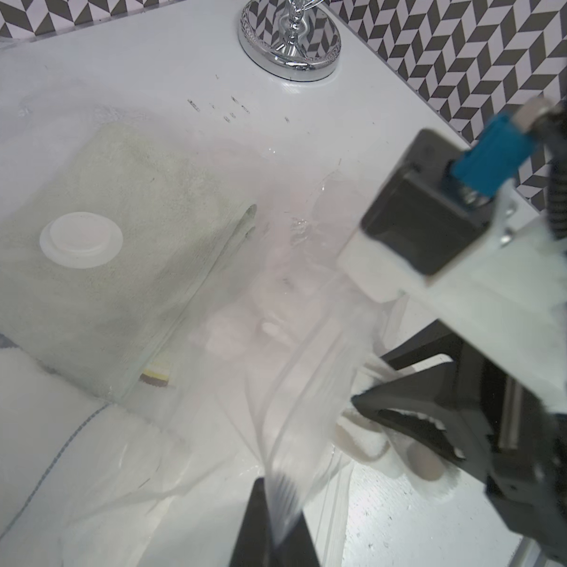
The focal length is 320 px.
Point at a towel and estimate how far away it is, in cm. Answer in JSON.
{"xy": [32, 298], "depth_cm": 26.1}
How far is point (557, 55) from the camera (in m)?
0.364
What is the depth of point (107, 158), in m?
0.328
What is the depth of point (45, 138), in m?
0.325
